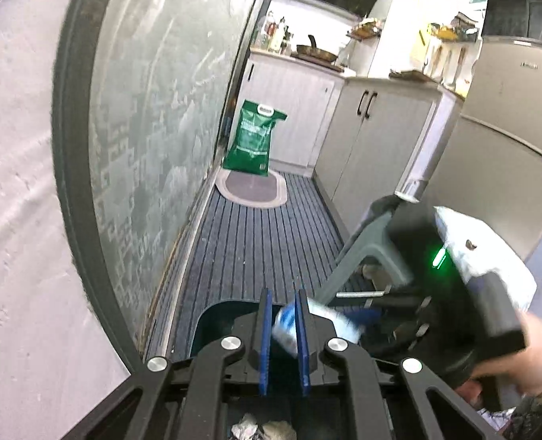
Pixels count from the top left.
Estimate the camera's range to pixel [392, 273]. In mm, please. Number only.

305

Which one's further back, pixel [237, 120] or pixel [400, 108]?

pixel [237, 120]

Verify: pixel [290, 329] has smaller depth from the camera than pixel [230, 79].

Yes.

I'm trying to figure out if pixel [286, 315] or pixel [232, 426] is closer to the camera. Which?

pixel [286, 315]

How far would I have to move to get from pixel [230, 79] to pixel [392, 273] in a straight line? In mm, please. Number only.

934

